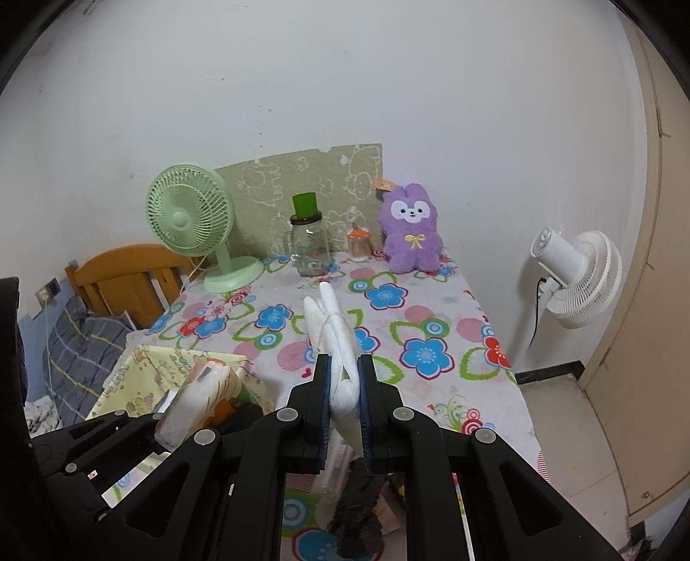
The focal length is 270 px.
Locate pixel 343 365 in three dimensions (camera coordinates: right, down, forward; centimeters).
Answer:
(0.0, 3.0, 11.3)

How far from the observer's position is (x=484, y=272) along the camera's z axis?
73.0cm

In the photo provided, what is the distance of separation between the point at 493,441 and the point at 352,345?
78 millimetres

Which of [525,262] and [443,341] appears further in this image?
[525,262]

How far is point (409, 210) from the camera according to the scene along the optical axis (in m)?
0.567

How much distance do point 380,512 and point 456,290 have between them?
1.416ft

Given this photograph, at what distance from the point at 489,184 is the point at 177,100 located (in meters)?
0.907

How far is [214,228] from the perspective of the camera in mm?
494

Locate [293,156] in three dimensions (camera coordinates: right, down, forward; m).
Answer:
(-0.124, -0.352, 0.598)

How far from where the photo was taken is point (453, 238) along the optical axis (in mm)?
685

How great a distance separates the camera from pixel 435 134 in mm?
540

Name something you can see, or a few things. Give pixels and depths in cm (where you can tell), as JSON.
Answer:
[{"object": "white fan", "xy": [578, 276]}, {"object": "folded white cloth", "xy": [334, 341], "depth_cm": 12.5}]

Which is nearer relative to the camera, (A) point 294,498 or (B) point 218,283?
(A) point 294,498

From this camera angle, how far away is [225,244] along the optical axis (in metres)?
0.618

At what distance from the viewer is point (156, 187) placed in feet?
1.400

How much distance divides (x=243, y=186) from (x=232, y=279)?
0.259 metres

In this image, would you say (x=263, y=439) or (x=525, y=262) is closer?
(x=263, y=439)

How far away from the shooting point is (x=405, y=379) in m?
0.340
